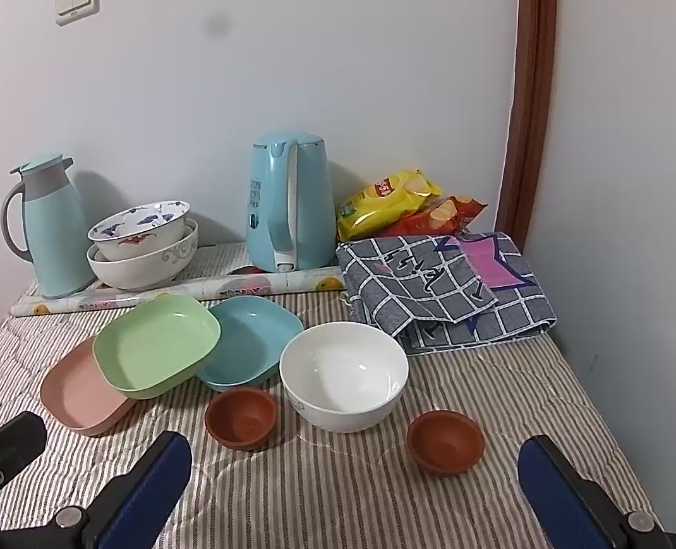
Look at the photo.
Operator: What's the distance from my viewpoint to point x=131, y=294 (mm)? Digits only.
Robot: 543
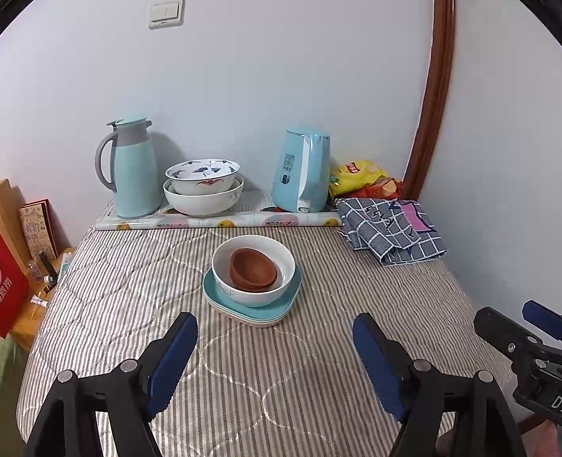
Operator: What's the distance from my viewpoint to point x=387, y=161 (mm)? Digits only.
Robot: 759
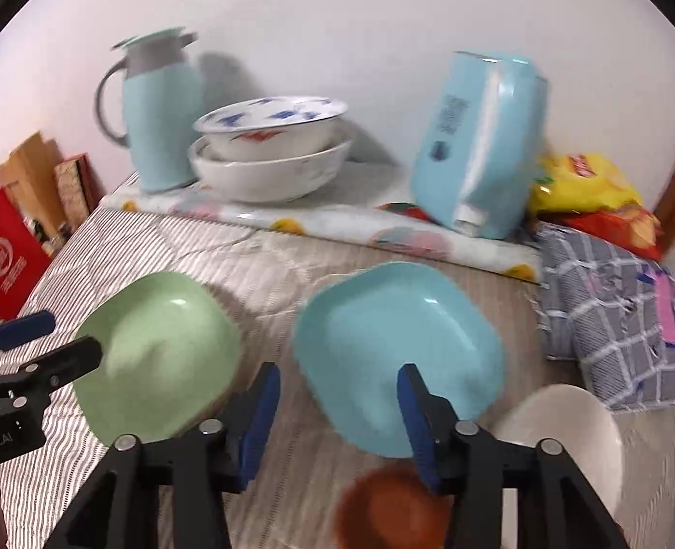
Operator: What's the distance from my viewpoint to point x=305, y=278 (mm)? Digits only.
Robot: 277
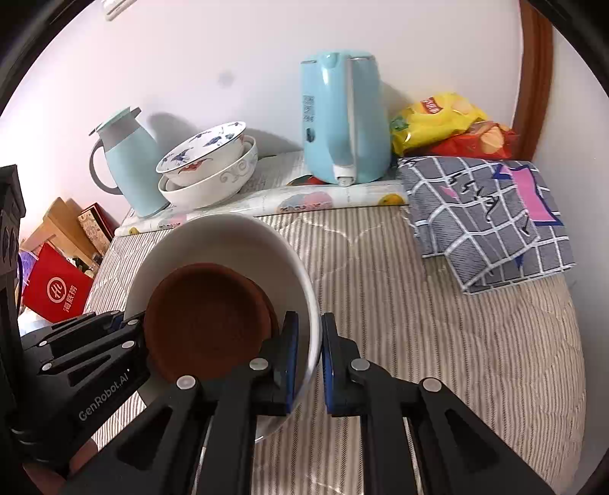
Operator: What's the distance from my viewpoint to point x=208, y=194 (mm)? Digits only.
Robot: 329
